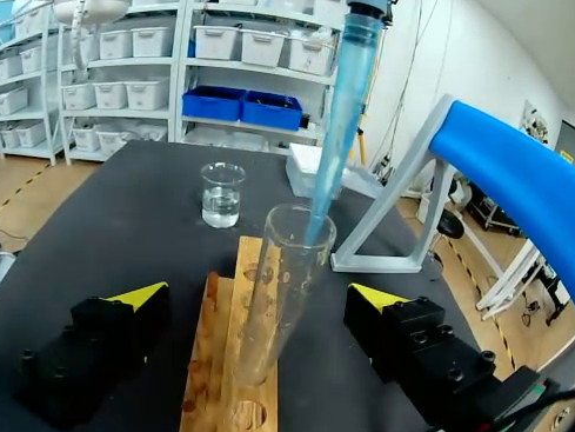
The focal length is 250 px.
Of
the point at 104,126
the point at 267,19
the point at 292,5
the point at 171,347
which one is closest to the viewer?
the point at 171,347

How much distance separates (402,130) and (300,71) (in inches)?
57.03

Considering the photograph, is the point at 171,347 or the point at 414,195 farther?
the point at 414,195

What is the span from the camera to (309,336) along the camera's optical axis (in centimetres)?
25.9

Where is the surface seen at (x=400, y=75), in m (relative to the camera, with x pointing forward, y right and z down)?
(1.987, 1.158, -1.340)

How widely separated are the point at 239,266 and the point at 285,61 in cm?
171.7

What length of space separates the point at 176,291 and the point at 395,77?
2549 mm

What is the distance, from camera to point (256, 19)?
5.048 feet

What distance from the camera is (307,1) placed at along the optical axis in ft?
4.16

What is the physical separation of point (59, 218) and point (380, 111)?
2548 mm

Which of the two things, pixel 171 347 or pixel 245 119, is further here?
pixel 245 119

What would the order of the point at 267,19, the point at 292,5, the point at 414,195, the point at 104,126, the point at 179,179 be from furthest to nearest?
1. the point at 414,195
2. the point at 104,126
3. the point at 267,19
4. the point at 292,5
5. the point at 179,179

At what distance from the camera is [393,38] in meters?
1.76

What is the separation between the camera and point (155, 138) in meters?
1.72

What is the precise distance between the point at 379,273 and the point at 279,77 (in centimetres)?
208.1

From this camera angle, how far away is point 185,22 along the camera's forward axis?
1178 mm

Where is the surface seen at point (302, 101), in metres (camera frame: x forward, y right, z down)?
(2.109, 0.158, -1.040)

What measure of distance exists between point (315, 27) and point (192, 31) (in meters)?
0.94

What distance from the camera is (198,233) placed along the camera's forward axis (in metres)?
0.35

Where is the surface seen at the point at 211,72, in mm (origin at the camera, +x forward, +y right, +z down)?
(1859, -654, -1270)

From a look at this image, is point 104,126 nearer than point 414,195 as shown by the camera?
Yes

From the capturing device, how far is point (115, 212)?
1.110 feet

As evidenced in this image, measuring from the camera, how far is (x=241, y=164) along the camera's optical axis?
0.57m
